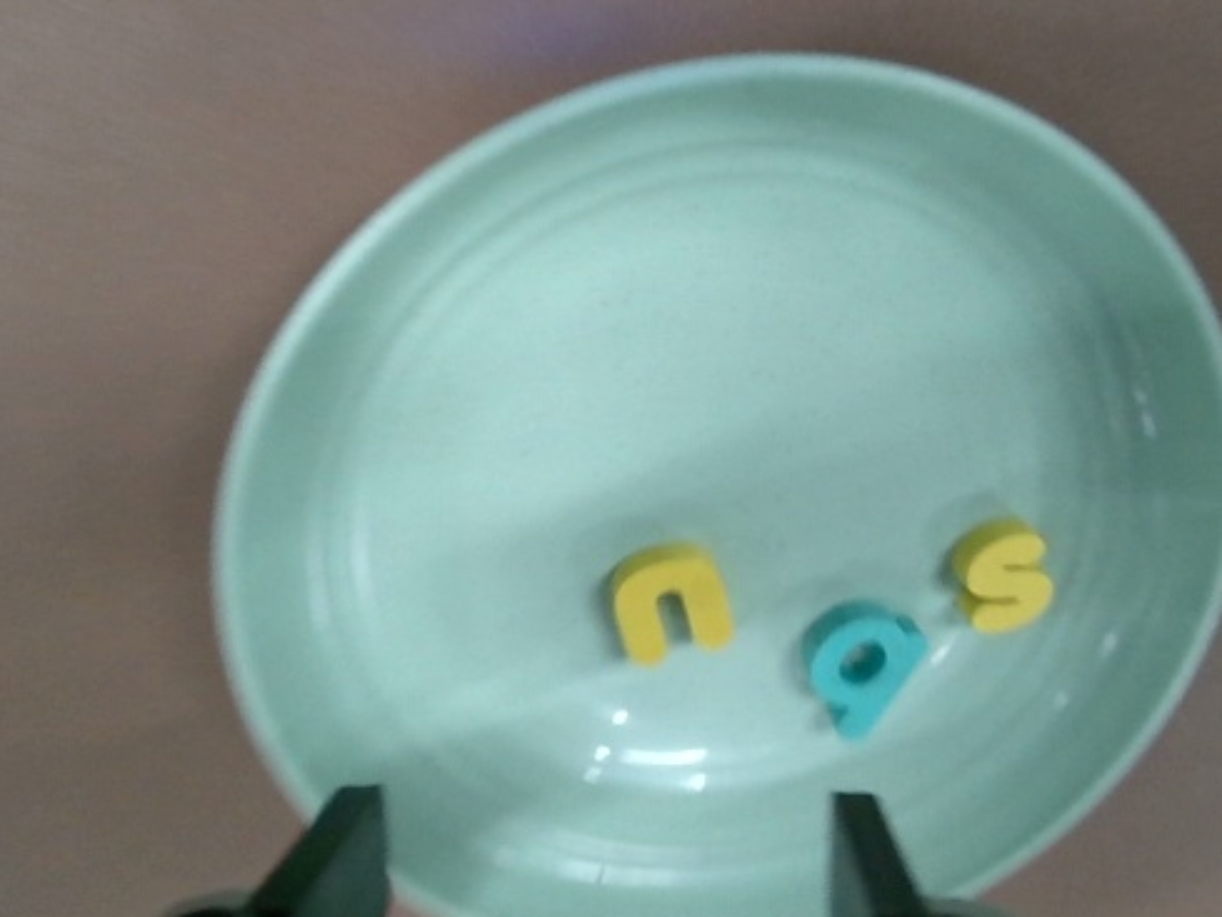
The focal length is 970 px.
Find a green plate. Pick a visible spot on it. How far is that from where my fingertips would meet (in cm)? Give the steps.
Where the fingertips would meet: at (614, 830), depth ≈ 16.4 cm
Green plate: at (1123, 326), depth ≈ 18.6 cm
Forward = object depth - fingertip depth = 18.6 - 16.4 = 2.2 cm
Right of the fingertips ≈ 9.7 cm
Down from the fingertips ≈ -8.9 cm
Distance = √(forward² + right² + down²) = √(2.2² + 9.7² + (-8.9)²) = 13.3 cm
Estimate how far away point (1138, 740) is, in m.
0.214
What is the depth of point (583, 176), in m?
0.166
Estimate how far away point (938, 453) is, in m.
0.205
